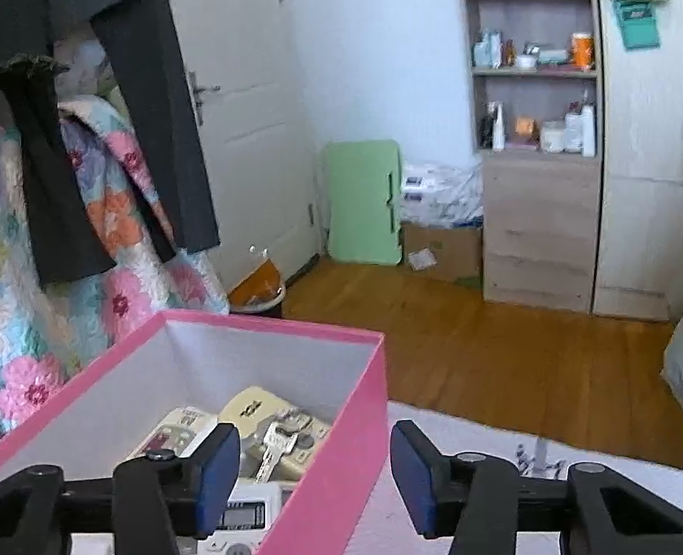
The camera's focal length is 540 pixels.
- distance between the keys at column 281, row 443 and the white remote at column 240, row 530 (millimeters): 82
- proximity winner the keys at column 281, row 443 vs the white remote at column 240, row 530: white remote
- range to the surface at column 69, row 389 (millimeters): 346
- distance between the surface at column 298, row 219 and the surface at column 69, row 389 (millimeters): 2135
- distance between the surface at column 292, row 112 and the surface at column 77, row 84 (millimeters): 1397
